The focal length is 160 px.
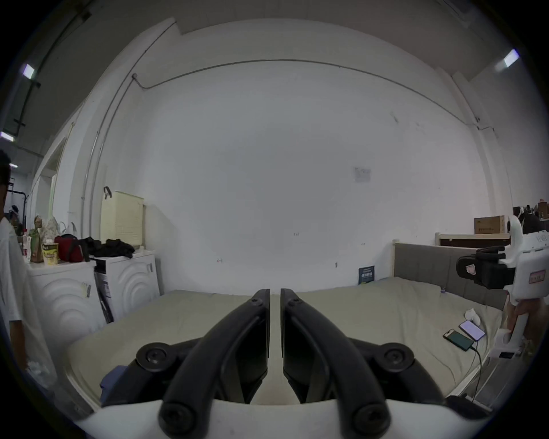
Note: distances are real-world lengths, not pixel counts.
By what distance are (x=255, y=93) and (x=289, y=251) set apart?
168.2cm

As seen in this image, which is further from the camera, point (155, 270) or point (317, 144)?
point (317, 144)

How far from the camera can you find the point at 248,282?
1.266 meters

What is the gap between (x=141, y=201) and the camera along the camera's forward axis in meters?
1.216

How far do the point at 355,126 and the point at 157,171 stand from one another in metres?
2.126

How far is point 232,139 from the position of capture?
1372mm

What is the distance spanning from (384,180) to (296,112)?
1.109m

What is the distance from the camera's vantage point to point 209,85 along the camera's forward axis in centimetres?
144.3

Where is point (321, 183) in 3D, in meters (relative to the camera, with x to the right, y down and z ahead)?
(0.406, -0.320, 1.350)

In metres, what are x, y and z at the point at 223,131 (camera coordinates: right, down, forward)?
(-0.498, -0.865, 1.380)

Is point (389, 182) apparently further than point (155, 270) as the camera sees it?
Yes

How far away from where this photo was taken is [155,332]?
530 mm

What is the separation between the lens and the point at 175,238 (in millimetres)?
1294

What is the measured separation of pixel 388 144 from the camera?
138.4 centimetres

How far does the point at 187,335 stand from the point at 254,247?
2.728 ft

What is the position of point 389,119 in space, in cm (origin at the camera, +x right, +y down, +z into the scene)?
(140.9, -124.3, 140.8)

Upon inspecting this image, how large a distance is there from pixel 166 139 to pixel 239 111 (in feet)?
2.802

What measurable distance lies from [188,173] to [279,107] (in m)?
1.117

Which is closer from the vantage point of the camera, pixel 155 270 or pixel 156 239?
pixel 155 270

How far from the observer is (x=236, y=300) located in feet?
3.485

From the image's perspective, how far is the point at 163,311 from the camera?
75.8 cm
